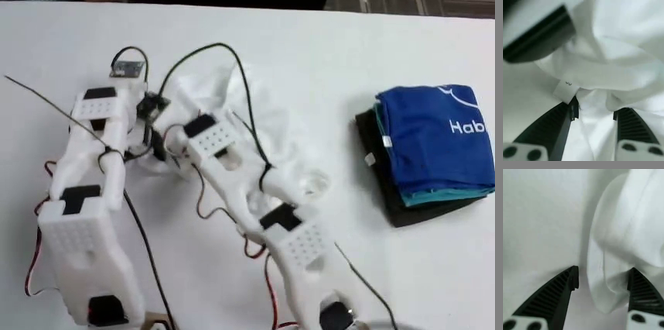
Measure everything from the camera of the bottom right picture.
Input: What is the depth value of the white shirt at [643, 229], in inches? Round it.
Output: Looks like 4 inches.
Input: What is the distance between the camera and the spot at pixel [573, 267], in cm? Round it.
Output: It's about 12 centimeters away.
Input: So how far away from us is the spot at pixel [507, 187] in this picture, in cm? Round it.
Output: The spot at pixel [507, 187] sits about 10 centimeters away.
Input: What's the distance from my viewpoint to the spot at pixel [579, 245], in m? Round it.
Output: The spot at pixel [579, 245] sits about 0.12 meters away.
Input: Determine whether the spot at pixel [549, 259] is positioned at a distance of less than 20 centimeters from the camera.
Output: Yes
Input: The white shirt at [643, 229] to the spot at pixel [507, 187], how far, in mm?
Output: Roughly 96 millimeters in a straight line.
